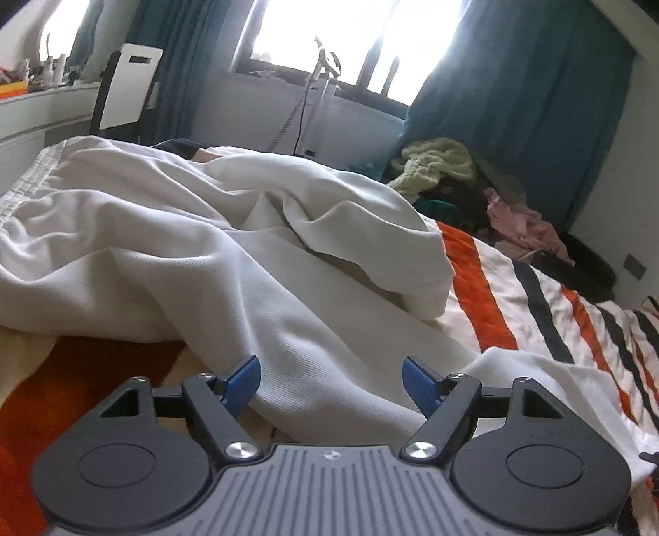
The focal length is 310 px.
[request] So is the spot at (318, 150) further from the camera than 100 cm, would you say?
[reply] yes
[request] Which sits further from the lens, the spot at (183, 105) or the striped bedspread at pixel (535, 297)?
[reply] the spot at (183, 105)
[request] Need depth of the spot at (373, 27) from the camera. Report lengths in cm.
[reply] approximately 133.5 cm
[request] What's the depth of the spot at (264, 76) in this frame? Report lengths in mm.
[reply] approximately 1416 mm
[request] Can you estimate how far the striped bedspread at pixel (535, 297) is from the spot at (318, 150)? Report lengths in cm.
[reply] approximately 140.9 cm
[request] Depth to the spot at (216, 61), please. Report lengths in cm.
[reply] approximately 133.2 cm
